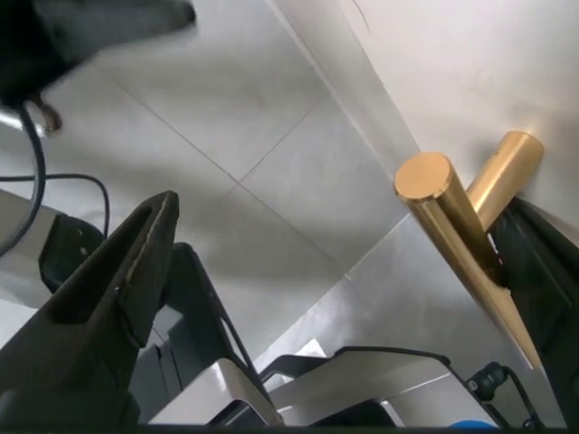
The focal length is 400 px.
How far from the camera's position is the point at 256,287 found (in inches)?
35.69

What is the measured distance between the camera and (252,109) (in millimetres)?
670

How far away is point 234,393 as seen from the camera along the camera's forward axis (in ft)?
1.331

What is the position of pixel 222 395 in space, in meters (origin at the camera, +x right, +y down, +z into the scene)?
(-0.067, 0.181, 0.405)

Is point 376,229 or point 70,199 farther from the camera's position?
point 376,229

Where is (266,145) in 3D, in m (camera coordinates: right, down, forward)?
(-0.040, -0.127, 0.718)

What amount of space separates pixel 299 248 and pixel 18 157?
53.8 centimetres

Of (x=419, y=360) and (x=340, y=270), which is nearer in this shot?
(x=419, y=360)

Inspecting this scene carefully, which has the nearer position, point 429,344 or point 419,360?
point 419,360

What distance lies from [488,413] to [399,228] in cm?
52.4

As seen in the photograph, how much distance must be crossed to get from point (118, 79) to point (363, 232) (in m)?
0.600

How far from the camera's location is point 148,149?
0.640 metres

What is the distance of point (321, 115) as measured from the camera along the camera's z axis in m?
0.722

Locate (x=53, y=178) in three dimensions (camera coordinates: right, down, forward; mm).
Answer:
(-357, -58, 612)

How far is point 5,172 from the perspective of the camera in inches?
22.87

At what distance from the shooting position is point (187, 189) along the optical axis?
0.709 metres

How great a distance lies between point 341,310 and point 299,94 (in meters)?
0.553

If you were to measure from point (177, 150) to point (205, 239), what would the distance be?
197 millimetres

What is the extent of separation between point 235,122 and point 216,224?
0.680 feet

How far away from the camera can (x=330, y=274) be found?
38.63 inches

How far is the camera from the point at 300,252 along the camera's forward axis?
899mm
